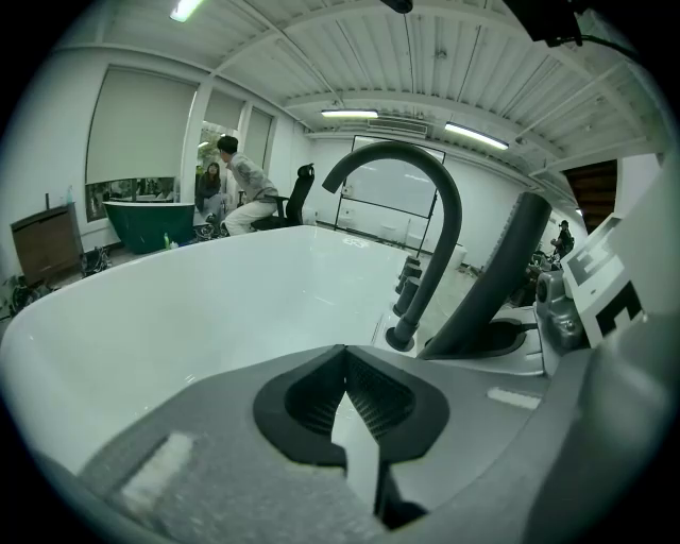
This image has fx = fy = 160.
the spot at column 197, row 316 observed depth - 0.454 metres
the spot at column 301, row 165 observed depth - 3.710 metres
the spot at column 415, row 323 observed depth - 0.234 metres
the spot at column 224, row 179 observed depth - 2.463 metres
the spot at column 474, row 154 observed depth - 2.529 metres
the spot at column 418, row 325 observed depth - 0.237 metres
